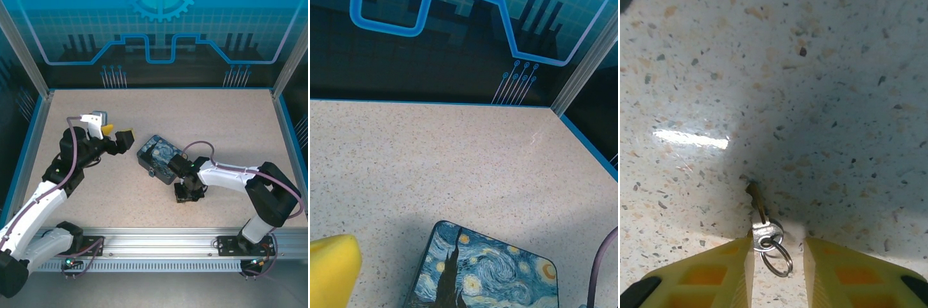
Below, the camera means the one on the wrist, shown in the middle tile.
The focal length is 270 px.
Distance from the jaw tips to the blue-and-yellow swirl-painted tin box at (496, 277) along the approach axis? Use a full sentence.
Ignoring sideways offset, the blue-and-yellow swirl-painted tin box at (496, 277) is ahead of the fingertips along the gripper's pointing direction by 14.9 centimetres.
